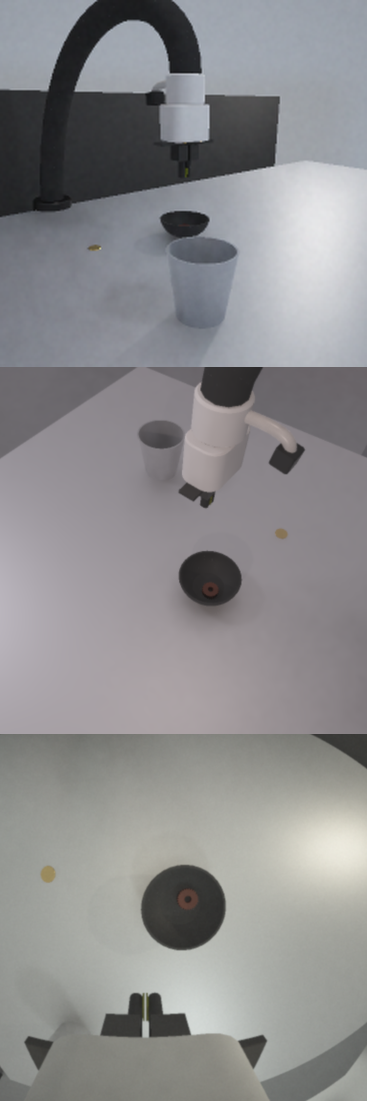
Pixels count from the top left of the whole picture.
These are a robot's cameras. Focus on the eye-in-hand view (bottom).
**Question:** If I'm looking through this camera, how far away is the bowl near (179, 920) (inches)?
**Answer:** 10.2 in

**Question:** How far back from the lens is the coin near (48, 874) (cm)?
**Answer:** 21.6 cm

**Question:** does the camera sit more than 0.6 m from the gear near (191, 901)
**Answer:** no

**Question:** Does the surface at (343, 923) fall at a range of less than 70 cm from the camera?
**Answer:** yes

